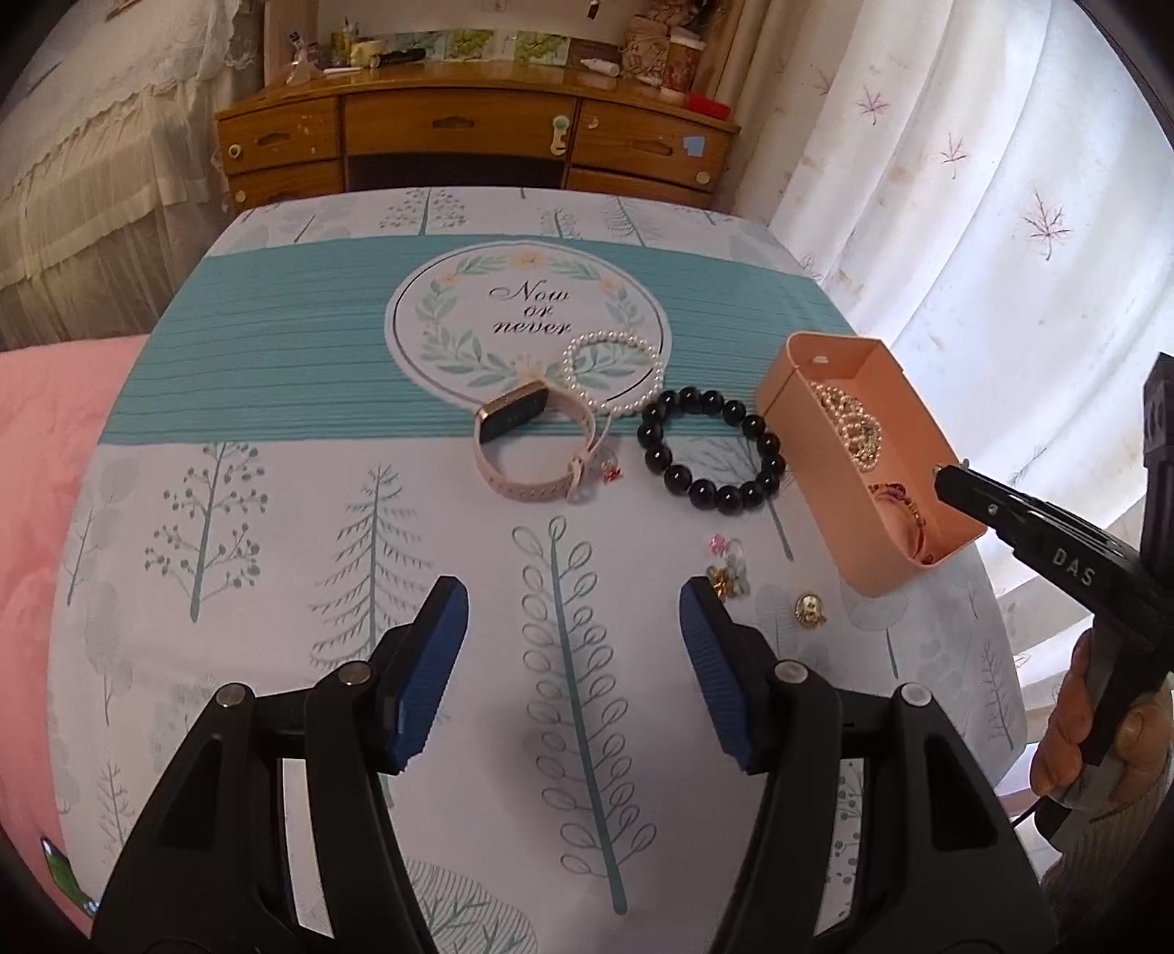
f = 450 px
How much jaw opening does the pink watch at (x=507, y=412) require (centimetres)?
6.1 cm

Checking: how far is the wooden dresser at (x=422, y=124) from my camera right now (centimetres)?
The wooden dresser at (x=422, y=124) sits about 70.3 cm away.

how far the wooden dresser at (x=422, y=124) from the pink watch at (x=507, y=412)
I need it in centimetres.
87.0 cm or so.

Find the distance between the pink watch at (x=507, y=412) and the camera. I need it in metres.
Estimated at 0.230 m.

